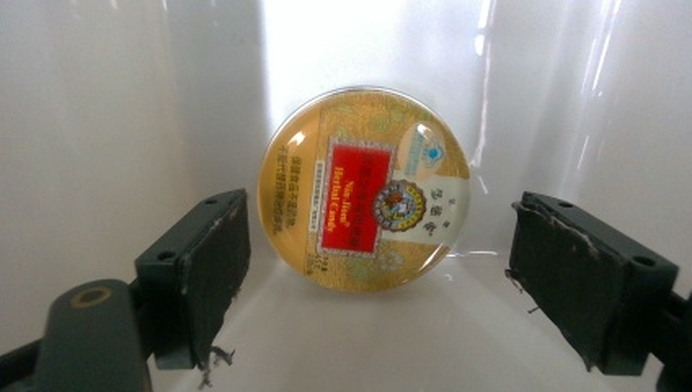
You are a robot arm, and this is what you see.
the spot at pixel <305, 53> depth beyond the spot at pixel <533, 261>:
5 centimetres
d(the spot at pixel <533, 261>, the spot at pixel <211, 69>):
13 centimetres
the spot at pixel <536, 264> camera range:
9 centimetres
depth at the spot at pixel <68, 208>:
15 centimetres
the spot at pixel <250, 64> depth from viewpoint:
14 centimetres
